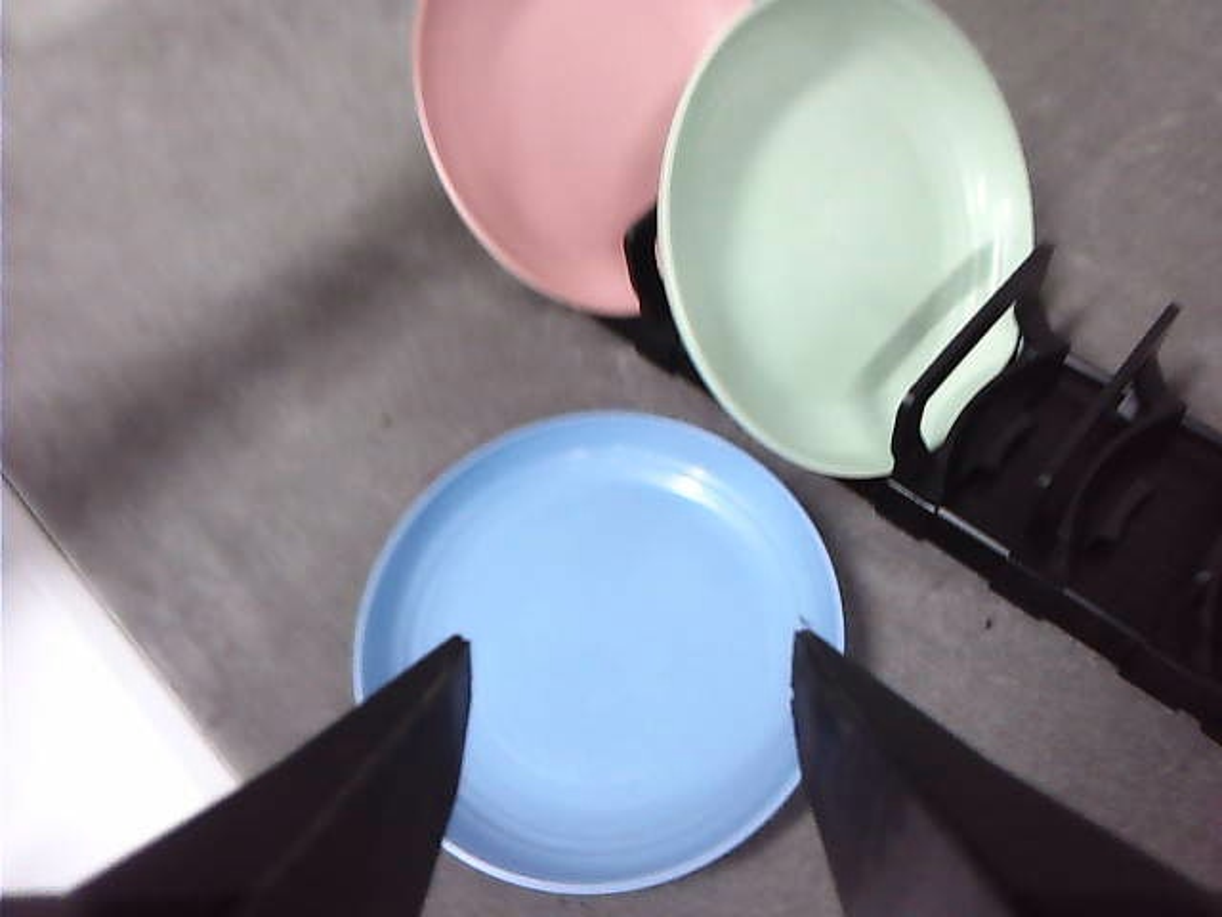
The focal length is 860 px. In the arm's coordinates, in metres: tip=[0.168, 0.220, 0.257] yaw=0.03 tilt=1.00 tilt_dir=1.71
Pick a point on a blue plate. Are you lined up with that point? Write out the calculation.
Blue plate: pixel (602, 640)
Spot straight below the gripper: (737, 915)
Error right in the picture ≈ -0.050 m
Error up in the picture ≈ 0.103 m
Picture right, in the arm's axes = (cos(yaw), sin(yaw)) = (cos(0.03), sin(0.03)) = (1.000, 0.030)
Picture up, in the arm's axes = (-sin(yaw), cos(yaw)) = (-0.030, 1.000)
Move = error right × picture right + error up × picture up = -0.050 × (1.000, 0.030) + 0.103 × (-0.030, 1.000) = (-0.053, 0.101) m
Target = tip + move = (0.168, 0.220) + (-0.053, 0.101) = (0.115, 0.321) m
Distance to move = √((-0.053)² + 0.101²) = 0.114 m
Lined up (within 0.02 m)? 0.114 ≥ 0.02, so no
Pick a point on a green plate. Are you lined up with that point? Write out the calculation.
Green plate: pixel (841, 230)
Spot straight below the gripper: (737, 915)
Error right in the picture ≈ 0.070 m
Error up in the picture ≈ 0.256 m
Picture right, in the arm's axes = (cos(yaw), sin(yaw)) = (cos(0.03), sin(0.03)) = (1.000, 0.030)
Picture up, in the arm's axes = (-sin(yaw), cos(yaw)) = (-0.030, 1.000)
Move = error right × picture right + error up × picture up = 0.070 × (1.000, 0.030) + 0.256 × (-0.030, 1.000) = (0.062, 0.258) m
Target = tip + move = (0.168, 0.220) + (0.062, 0.258) = (0.230, 0.478) m
Distance to move = √(0.062² + 0.258²) = 0.265 m
Lined up (within 0.02 m)? 0.265 ≥ 0.02, so no
